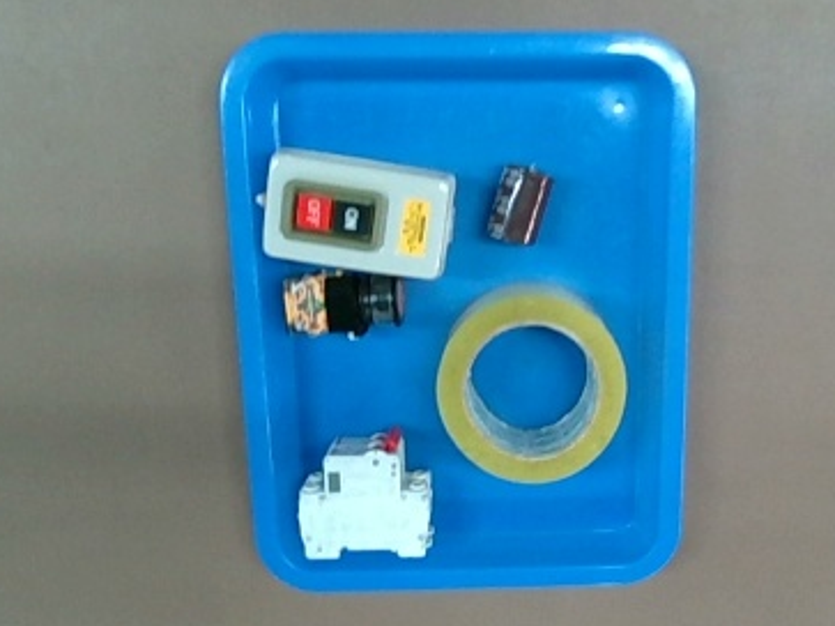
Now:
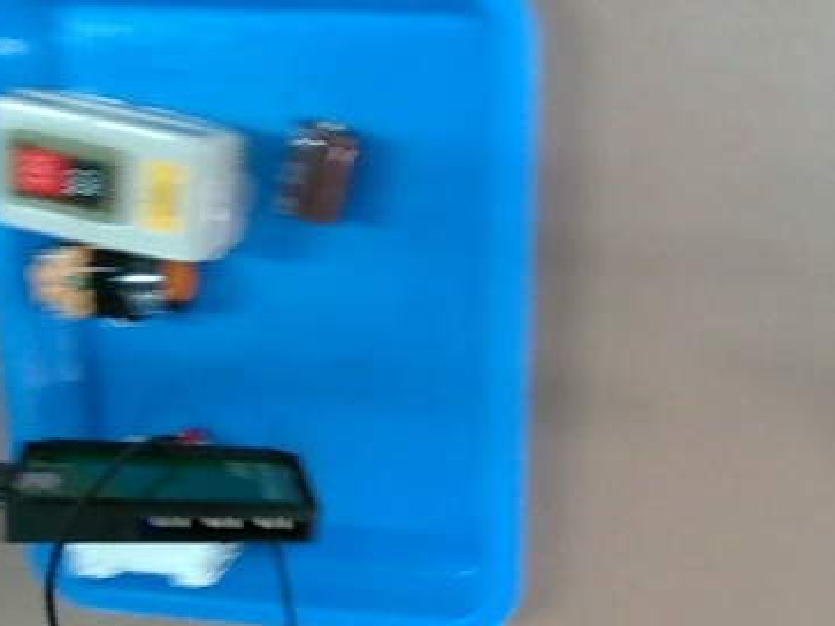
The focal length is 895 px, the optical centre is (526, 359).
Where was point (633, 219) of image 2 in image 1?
[756, 229]
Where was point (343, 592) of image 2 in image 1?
[531, 552]
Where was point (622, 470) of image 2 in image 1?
[750, 428]
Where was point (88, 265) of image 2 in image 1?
[322, 292]
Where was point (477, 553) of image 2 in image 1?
[635, 510]
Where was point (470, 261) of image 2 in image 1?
[632, 269]
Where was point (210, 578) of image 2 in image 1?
[426, 549]
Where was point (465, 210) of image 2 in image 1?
[629, 229]
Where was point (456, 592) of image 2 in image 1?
[624, 542]
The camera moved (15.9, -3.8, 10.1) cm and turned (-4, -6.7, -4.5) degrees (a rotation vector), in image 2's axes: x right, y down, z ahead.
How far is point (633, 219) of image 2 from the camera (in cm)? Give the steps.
Match in image 1: (756, 229)
Lens distortion: small
Corrected for the turn = (756, 229) rotated by (4, 6.7, 4.5) degrees = (888, 182)
Parallax in x = 888 - 633 = 255 px
Pixels from centre = 888 - 526 = 362 px
Depth = (focal length * move right - pixels from centre * move ahead) / parallax = (895 * 15.9 - 362 * 10.1) / 255 = (14230.5 - 3656.2) / 255 = 10574.3 / 255 = 41.5 cm
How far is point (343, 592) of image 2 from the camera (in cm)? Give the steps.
Match in image 1: (531, 552)
Lens distortion: small
Corrected for the turn = (531, 552) rotated by (4, 6.7, 4.5) degrees = (623, 492)
Parallax in x = 623 - 343 = 280 px
Pixels from centre = 623 - 526 = 97 px
Depth = (focal length * move right - pixels from centre * move ahead) / parallax = (895 * 15.9 - 97 * 10.1) / 280 = (14230.5 - 979.7) / 280 = 13250.8 / 280 = 47.3 cm
